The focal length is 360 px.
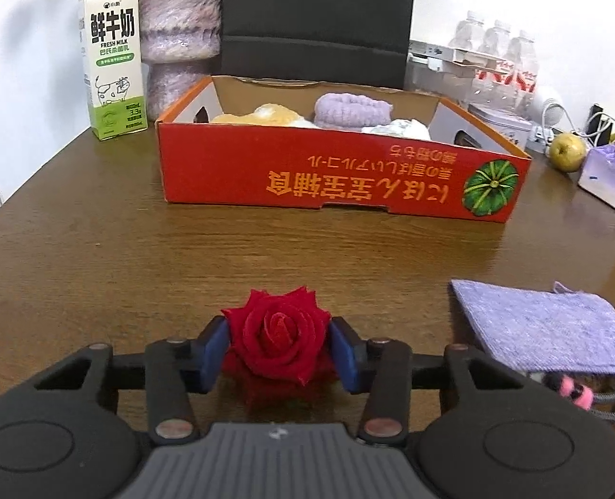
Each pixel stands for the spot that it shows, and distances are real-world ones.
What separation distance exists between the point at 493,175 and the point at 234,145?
223 mm

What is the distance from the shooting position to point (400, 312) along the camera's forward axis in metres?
0.21

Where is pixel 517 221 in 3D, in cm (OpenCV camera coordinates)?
(22.0, -2.7, 32.6)

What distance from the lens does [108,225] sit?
25.2cm

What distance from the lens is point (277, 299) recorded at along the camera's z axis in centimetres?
14.9

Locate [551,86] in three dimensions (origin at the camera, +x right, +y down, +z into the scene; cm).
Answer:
(52.8, -33.7, 56.8)

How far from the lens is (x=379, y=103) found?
430 mm

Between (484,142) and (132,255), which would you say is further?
(484,142)

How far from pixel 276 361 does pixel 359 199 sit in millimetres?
186

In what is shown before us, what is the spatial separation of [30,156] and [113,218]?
1.722 ft

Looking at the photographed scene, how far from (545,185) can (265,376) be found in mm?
493

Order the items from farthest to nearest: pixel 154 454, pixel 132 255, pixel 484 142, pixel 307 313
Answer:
pixel 484 142, pixel 132 255, pixel 307 313, pixel 154 454

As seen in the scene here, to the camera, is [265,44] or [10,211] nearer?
[10,211]

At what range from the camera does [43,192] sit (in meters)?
0.29

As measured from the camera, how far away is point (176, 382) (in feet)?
0.25

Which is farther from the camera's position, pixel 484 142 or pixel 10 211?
pixel 484 142

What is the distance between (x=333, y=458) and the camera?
0.175ft

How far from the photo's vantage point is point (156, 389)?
0.238 ft

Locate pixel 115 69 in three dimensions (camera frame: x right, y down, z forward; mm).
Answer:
(-239, -228, 362)

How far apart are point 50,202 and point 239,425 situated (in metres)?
0.32

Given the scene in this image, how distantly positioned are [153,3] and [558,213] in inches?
22.58

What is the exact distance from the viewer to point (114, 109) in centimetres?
38.9

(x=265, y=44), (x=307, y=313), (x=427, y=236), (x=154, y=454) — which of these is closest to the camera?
(x=154, y=454)
